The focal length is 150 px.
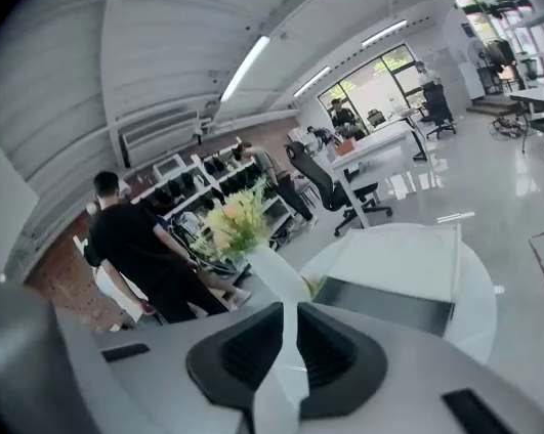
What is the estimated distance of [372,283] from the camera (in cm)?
21.2

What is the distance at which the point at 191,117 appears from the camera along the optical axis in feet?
7.50

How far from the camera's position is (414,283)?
0.508ft

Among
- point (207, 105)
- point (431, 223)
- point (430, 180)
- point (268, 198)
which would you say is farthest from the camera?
point (268, 198)

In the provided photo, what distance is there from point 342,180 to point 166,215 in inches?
83.14

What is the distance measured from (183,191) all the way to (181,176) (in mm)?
226

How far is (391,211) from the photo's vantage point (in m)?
1.30

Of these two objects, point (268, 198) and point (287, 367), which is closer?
point (287, 367)

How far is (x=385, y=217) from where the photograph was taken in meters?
1.37

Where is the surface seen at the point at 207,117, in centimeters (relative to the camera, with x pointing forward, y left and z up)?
(289.7, 139.2, 210.5)

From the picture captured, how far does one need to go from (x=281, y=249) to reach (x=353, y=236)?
7.040 feet

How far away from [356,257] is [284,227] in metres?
2.79

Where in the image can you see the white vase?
(270, 270)

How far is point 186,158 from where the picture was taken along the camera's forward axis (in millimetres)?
2827

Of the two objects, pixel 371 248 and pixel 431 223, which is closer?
pixel 371 248

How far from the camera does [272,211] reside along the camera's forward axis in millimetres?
3507

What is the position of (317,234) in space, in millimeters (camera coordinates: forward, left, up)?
(2073, -629, -248)

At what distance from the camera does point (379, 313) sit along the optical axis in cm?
19.5
